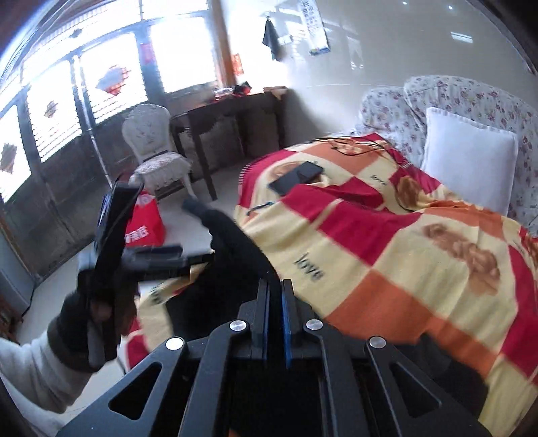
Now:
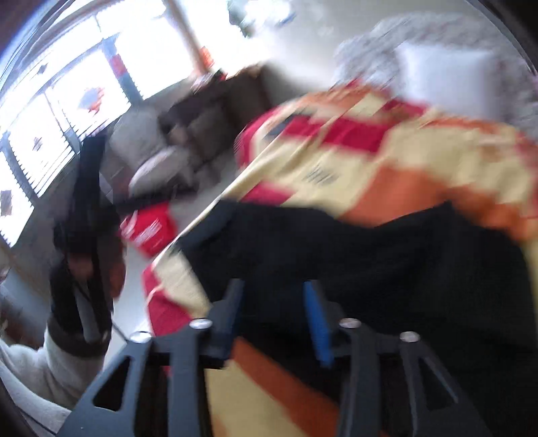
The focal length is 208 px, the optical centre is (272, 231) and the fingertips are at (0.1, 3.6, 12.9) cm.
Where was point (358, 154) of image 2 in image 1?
[352, 255]
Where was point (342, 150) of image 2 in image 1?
[335, 245]
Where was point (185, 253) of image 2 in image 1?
[168, 308]
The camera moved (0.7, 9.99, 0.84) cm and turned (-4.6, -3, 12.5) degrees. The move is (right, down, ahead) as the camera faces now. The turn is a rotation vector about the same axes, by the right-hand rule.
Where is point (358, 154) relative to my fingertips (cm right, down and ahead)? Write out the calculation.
Match in image 1: (352, 255)
Lens distortion: too large to triangulate
Estimated depth ≈ 27.6 cm
Right of the camera ≈ 12.8 cm
Down from the camera ≈ -11.5 cm
Offset = (right, down, depth) - fingertips = (12.8, -11.5, 27.6) - (0.1, 3.6, 12.9) = (12.7, -15.1, 14.7) cm
Would the fingertips close on that exact spot? no
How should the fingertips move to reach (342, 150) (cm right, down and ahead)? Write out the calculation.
Match in image 1: (335, 245)
Lens distortion: too large to triangulate
Estimated depth ≈ 29.7 cm
Right of the camera ≈ 11.0 cm
Down from the camera ≈ -12.8 cm
Offset = (right, down, depth) - fingertips = (11.0, -12.8, 29.7) - (0.1, 3.6, 12.9) = (10.9, -16.4, 16.8) cm
Would the fingertips close on that exact spot? no
